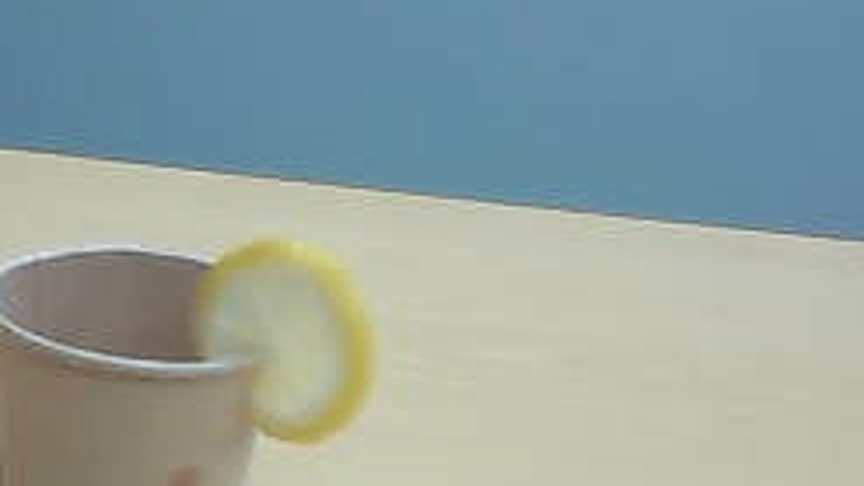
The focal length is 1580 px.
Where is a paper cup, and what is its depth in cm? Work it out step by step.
Pixel: (120, 431)
Edges: (2, 472), (249, 450)
Apparent size = sqrt((249 - 2)^2 + (472 - 450)^2) = 248 px
Real size: about 6.0 cm
Depth = focal length * real size / apparent size = 1580 * 6.0 / 248 = 38.2 cm
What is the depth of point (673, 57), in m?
0.764
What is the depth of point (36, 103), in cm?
77.4
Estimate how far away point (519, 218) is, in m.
0.774
